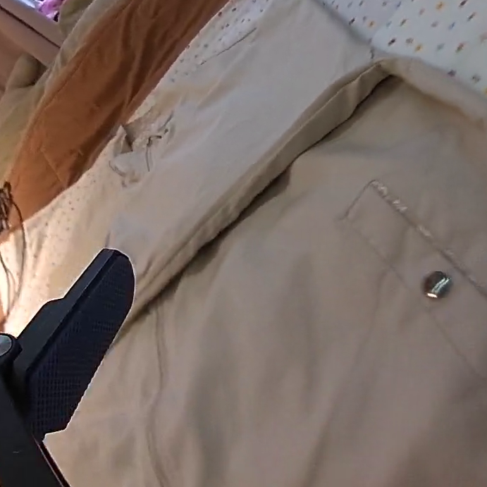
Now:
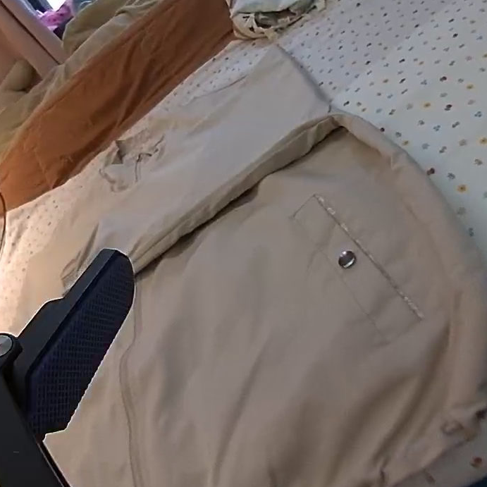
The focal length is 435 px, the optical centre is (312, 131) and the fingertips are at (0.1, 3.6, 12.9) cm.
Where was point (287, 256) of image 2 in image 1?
[343, 278]
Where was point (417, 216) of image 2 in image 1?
out of view
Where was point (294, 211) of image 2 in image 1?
[345, 207]
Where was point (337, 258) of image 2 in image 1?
[420, 281]
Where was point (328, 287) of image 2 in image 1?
[411, 328]
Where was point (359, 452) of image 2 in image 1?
out of view
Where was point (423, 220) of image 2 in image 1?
out of view
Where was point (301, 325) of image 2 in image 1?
[379, 392]
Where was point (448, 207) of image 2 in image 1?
out of view
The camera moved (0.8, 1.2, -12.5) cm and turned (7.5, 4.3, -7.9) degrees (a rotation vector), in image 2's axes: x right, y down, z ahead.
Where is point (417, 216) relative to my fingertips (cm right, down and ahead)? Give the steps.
In image 1: out of view, so can't triangulate
Depth by eye ≈ 29.2 cm
Right of the camera ≈ 7.3 cm
Down from the camera ≈ 5.9 cm
From the fingertips = (right, down, depth) - fingertips = (7.3, 5.9, 29.2) - (0.1, 3.6, 12.9) = (7.2, 2.3, 16.3) cm
Between the fingers? no
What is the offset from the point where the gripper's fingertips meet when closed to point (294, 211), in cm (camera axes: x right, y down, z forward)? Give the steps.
In image 1: (345, 207)
Lens distortion: small
Corrected for the turn = (345, 207) rotated by (-7.5, -4.3, 7.9) degrees = (298, 269)
Shift in y = 269 - 211 = 58 px
Pixels from centre = 269 - 131 = 138 px
Depth = (focal length × move down - pixels from centre × move ahead) / shift = (435 × 1.2 - 138 × (-12.5)) / 58 = (522 - (-1725)) / 58 = 2247 / 58 = 38.7 cm
Right of the camera = (x - centre x) × depth / focal length = (294 - 312) × 38.7 / 435 = -1.6 cm
Down from the camera = (y - centre y) × depth / focal length = (211 - 131) × 38.7 / 435 = 7.1 cm
From the fingertips = (right, down, depth) - fingertips = (-1.6, 7.1, 38.7) - (0.1, 3.6, 12.9) = (-1.7, 3.5, 25.8) cm
Between the fingers? no
